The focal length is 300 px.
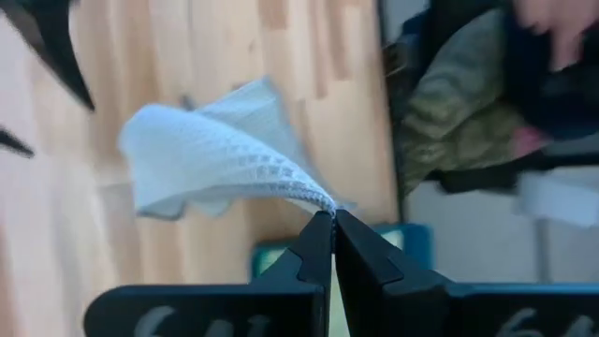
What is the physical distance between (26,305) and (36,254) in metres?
0.057

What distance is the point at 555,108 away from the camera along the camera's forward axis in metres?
0.655

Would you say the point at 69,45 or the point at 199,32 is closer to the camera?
the point at 69,45

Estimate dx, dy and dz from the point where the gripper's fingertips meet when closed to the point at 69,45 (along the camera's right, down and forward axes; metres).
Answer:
(-0.156, -0.098, 0.079)

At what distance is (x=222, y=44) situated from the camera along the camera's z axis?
39.8 cm

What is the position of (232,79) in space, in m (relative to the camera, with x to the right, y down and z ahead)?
(-0.093, -0.123, 0.402)

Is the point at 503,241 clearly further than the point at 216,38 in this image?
Yes

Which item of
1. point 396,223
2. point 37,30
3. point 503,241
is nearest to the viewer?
point 37,30

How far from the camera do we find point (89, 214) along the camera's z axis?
353mm

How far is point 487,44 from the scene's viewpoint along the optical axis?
682 millimetres

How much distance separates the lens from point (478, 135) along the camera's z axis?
28.99 inches

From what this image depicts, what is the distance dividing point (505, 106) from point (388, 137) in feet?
1.493

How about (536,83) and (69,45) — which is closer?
(69,45)

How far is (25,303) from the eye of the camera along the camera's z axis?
0.335 m

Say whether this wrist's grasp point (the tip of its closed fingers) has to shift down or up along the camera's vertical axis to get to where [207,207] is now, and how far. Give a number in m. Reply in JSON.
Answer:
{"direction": "down", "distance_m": 0.027}

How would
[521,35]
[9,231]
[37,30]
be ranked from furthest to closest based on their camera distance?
1. [521,35]
2. [9,231]
3. [37,30]

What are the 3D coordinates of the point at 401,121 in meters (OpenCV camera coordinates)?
(0.158, -0.080, 0.481)

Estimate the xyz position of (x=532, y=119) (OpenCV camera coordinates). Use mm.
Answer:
(551, -125, 719)

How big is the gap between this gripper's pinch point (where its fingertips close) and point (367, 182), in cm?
36.6

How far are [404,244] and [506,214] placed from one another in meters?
1.579

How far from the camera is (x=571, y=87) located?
60.2cm

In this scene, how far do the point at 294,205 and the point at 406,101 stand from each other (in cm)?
23.2

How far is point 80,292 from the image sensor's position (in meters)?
0.351

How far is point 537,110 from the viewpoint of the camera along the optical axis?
69.1 centimetres

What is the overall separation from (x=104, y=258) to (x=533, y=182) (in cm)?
80.0

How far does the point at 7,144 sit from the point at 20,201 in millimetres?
202

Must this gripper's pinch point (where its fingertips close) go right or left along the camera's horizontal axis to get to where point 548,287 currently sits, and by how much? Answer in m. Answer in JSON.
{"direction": "right", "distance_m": 0.018}
